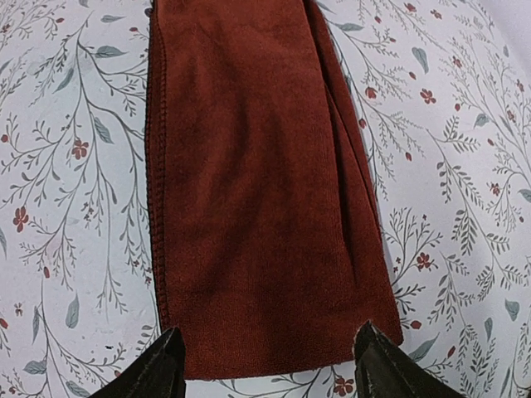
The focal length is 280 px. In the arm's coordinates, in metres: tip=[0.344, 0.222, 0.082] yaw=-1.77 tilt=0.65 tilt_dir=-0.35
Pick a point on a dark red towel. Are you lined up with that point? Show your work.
Dark red towel: pixel (270, 269)
Where the gripper would land if lowered straight down: (258, 310)
Offset right in the picture ≈ 0.006 m
Offset up in the picture ≈ 0.025 m
Picture right, in the arm's axes = (cos(yaw), sin(yaw)) = (cos(-1.77), sin(-1.77)) = (-0.198, -0.980)
Picture up, in the arm's axes = (-sin(yaw), cos(yaw)) = (0.980, -0.198)
Move = offset right × picture right + offset up × picture up = 0.006 × (-0.198, -0.980) + 0.025 × (0.980, -0.198) = (0.023, -0.011) m
New position = tip + move = (0.344, 0.222) + (0.023, -0.011) = (0.367, 0.211) m
Length of the move = √(0.023² + (-0.011)²) = 0.025 m
Lined up (within 0.02 m)? 0.025 ≥ 0.02, so no
